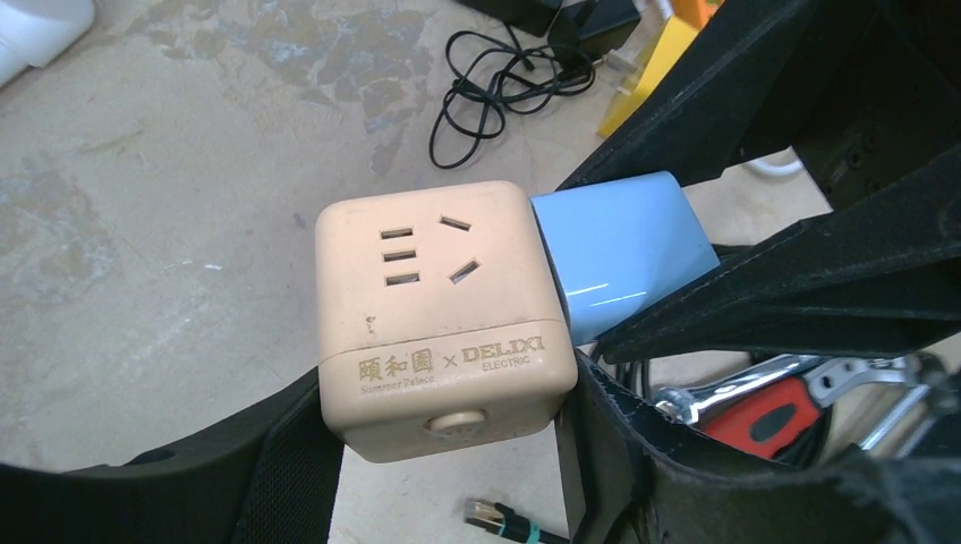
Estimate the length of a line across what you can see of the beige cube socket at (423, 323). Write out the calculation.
Actual span ≈ 5.4 cm
Opposite edges: (319, 337), (559, 305)
Span in the image = √((559 − 319)² + (337 − 305)²) = 242 px
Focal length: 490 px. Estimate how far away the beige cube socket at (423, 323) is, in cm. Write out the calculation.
Distance = focal length × actual span / span in the image = 490 × 5.4 / 242 = 10.9 cm
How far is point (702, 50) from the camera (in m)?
0.118
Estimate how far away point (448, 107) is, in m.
0.313
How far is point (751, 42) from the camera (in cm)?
11.0
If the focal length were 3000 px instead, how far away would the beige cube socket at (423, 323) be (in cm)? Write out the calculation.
Distance = focal length × actual span / span in the image = 3000 × 5.4 / 242 = 66.9 cm
